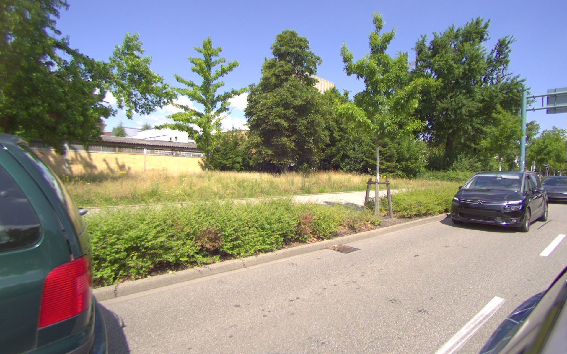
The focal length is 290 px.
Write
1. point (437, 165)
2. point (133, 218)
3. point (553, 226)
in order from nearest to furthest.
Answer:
point (133, 218), point (553, 226), point (437, 165)

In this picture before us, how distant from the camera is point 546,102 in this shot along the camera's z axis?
845 inches

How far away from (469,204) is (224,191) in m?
8.90

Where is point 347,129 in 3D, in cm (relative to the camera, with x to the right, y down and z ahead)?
(214, -133, 921)

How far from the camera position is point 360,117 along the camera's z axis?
840cm

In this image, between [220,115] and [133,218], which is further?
[220,115]

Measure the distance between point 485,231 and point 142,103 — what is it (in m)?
14.6

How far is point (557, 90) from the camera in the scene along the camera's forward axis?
69.5ft

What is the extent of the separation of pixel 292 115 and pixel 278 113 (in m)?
1.06

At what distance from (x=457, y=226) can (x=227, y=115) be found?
1242cm

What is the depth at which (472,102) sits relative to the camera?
98.5 ft

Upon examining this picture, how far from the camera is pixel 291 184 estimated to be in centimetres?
1560

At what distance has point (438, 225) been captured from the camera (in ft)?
28.1

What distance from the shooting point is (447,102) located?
1235 inches

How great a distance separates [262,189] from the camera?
13.8 m

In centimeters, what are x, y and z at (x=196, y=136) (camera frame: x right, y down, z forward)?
(-447, -192, 1575)

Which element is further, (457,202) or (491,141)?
(491,141)

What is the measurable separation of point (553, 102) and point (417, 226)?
21653 millimetres

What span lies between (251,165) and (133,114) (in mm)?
15765

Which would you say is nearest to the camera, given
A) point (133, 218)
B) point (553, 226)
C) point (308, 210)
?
point (133, 218)

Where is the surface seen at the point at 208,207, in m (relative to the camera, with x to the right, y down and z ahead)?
(-1.25, 0.58, 5.12)

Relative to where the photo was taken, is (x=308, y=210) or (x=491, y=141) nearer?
(x=308, y=210)

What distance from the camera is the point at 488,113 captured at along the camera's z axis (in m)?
34.9
